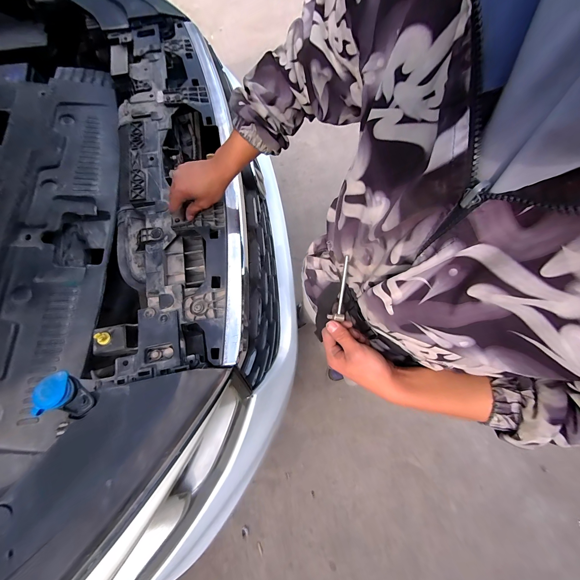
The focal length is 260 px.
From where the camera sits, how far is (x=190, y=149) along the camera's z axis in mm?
720

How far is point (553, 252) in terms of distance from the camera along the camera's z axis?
0.526 ft

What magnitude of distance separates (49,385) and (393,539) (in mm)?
1330

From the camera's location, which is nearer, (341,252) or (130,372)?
(341,252)

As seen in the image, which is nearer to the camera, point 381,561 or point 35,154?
point 35,154

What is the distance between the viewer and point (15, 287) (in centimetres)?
49.2

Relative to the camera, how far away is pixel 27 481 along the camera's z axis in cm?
35.3

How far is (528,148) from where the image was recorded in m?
0.150

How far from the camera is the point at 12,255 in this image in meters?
0.502

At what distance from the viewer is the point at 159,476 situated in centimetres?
36.3

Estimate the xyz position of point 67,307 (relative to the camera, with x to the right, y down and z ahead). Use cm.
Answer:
(-41.7, 3.2, 49.4)

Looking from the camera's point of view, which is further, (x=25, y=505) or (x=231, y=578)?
(x=231, y=578)

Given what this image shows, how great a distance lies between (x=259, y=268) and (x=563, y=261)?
440mm

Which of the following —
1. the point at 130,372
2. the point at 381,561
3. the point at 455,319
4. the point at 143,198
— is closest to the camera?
the point at 455,319

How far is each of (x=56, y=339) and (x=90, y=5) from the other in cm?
89.7

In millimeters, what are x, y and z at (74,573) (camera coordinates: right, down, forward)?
(-255, 335, 311)

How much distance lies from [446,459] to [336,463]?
513mm

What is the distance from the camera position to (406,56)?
0.197 metres

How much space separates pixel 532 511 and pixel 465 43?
5.421 ft

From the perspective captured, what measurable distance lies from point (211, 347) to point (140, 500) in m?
0.214

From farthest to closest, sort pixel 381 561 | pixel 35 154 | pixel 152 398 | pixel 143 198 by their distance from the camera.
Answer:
pixel 381 561 > pixel 35 154 > pixel 143 198 > pixel 152 398

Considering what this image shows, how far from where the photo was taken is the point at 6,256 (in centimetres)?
50.0

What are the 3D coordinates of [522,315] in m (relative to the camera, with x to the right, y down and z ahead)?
(0.171, 0.019, 0.193)
